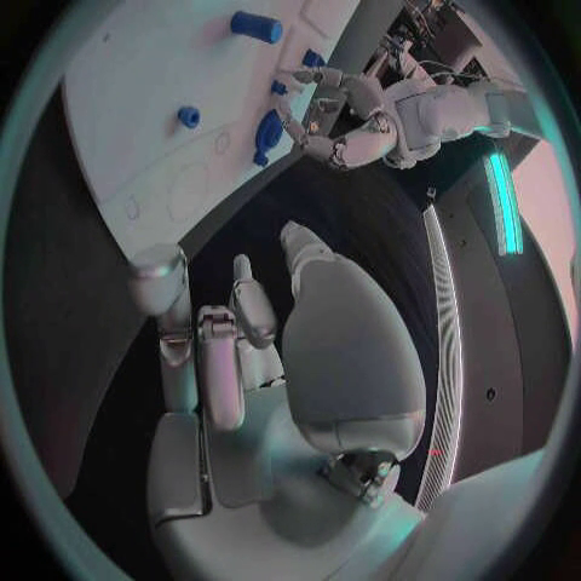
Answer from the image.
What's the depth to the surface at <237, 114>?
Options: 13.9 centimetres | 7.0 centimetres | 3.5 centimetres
13.9 centimetres
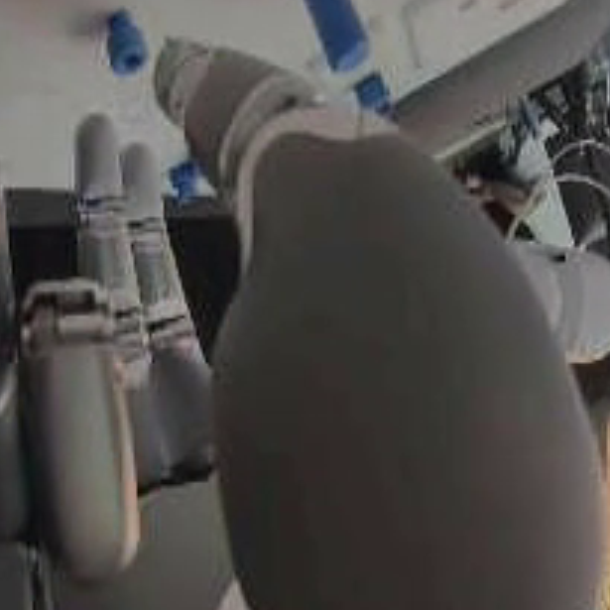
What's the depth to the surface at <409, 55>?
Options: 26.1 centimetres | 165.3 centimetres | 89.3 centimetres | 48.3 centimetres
26.1 centimetres
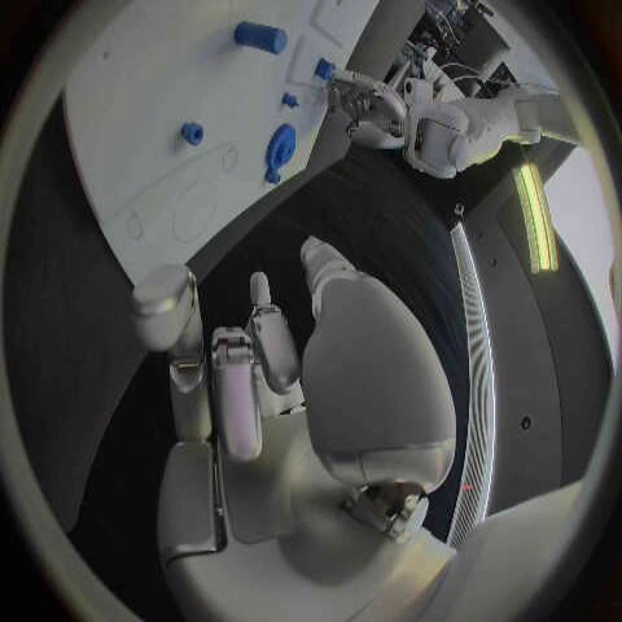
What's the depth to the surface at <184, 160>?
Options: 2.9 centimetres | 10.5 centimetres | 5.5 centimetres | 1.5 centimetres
10.5 centimetres
